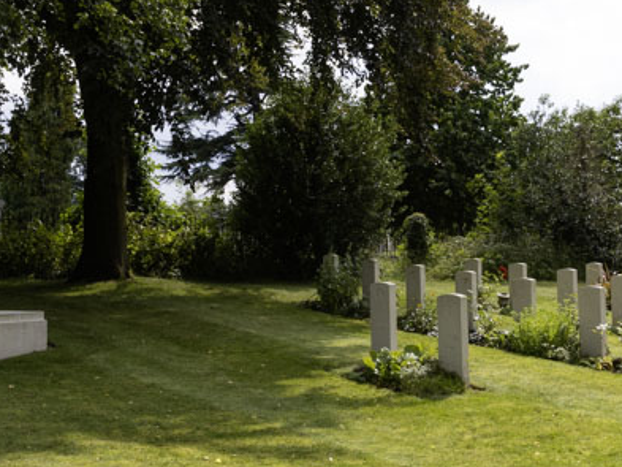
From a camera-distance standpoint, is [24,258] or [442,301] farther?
[24,258]

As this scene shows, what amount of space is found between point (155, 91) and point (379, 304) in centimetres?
640

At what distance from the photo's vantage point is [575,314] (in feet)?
38.6

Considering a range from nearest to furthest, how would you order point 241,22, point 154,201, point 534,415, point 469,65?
point 534,415 → point 241,22 → point 154,201 → point 469,65

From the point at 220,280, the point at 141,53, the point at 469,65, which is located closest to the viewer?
the point at 141,53

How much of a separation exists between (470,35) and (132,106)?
584 centimetres

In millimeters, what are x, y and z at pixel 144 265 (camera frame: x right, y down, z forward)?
(-3478, 660, 20623)

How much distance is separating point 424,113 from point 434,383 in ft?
26.3

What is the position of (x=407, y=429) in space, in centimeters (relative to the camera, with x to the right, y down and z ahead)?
(78, 156, 750)

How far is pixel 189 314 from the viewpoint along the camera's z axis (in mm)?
13861

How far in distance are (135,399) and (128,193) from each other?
18.1 meters

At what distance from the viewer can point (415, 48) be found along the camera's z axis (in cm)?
1449

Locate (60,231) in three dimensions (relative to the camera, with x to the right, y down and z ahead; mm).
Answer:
(-5292, -52, 20954)

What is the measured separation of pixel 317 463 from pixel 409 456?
67 cm

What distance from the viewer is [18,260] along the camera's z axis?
21.1m

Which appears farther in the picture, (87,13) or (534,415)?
(87,13)

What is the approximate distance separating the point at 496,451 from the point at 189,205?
1763 centimetres

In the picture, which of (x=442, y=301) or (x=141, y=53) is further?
(x=141, y=53)

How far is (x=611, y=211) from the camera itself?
22.6m

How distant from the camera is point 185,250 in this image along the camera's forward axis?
20831mm

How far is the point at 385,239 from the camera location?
69.8 feet

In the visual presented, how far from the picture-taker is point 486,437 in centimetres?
711

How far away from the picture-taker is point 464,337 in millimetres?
9212
